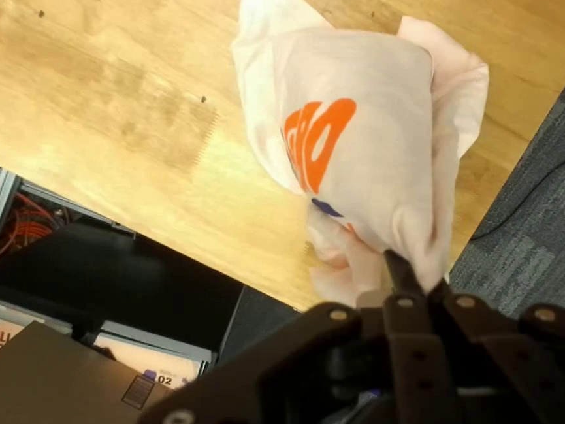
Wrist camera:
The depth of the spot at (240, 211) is 48.3 centimetres.
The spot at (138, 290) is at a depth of 108.7 centimetres.
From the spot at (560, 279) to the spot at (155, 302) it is 118.0 centimetres.
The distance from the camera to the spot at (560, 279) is 140.7 centimetres.
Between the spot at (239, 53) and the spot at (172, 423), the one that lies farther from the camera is the spot at (239, 53).
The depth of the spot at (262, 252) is 49.3 centimetres.
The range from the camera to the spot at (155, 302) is 105.1 centimetres.
